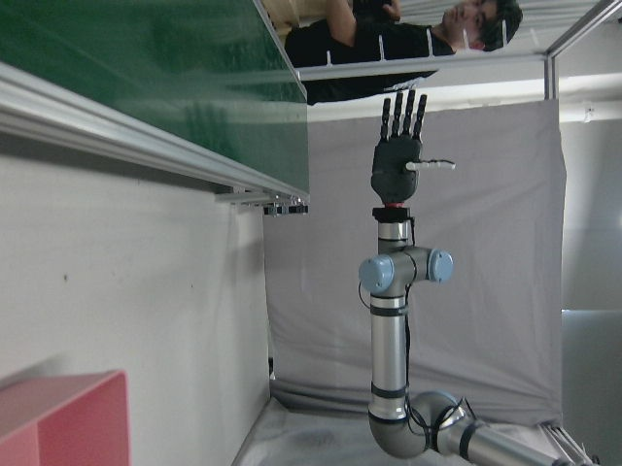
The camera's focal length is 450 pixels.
The distance from the camera to point (x=178, y=266) comes out to 0.84 m.
The distance from the camera to point (x=520, y=194) comes out to 1.38 m.
The distance from the camera to point (x=429, y=233) comes out to 1.42 m.
The distance from the camera to point (x=428, y=272) comes out to 1.01 m.
The distance from the camera to point (x=413, y=339) comes out to 1.44 m.
